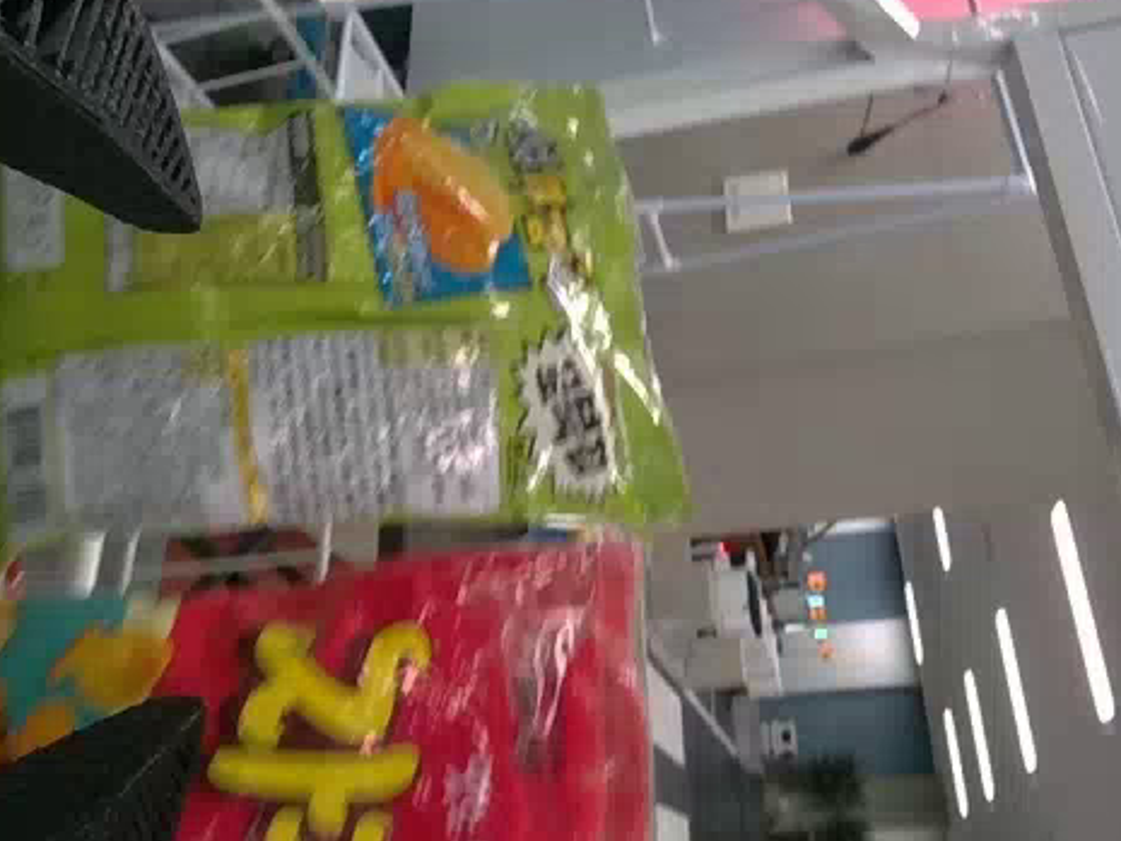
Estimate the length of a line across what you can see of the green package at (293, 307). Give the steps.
Actual size ~ 13.4 cm
Edges: (276, 106), (313, 524)
Size in the image = sqrt((313 - 276)**2 + (524 - 106)**2) = 420 px
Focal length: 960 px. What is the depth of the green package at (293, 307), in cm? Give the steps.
Depth = focal length * actual size / size in the image = 960 * 13.4 / 420 = 30.6 cm
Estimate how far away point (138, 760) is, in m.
0.149
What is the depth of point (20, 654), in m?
0.225
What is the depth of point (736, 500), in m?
2.122
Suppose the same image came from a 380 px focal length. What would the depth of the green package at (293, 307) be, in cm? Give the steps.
Depth = focal length * actual size / size in the image = 380 * 13.4 / 420 = 12.1 cm
